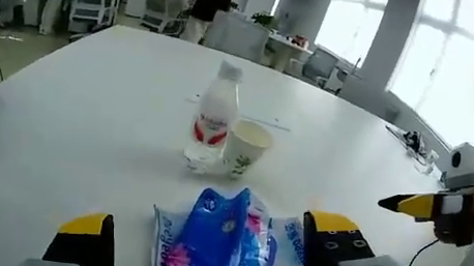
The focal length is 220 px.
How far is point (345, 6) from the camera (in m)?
3.15
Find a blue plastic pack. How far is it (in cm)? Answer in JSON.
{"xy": [218, 252], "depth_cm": 20.4}
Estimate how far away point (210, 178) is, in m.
0.34
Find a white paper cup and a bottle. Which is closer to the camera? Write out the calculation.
White paper cup: at (248, 140), depth ≈ 32.8 cm
Bottle: at (216, 114), depth ≈ 27.9 cm
Depths: 27.9 < 32.8
Closer to the camera: bottle
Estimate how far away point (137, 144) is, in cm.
34.7
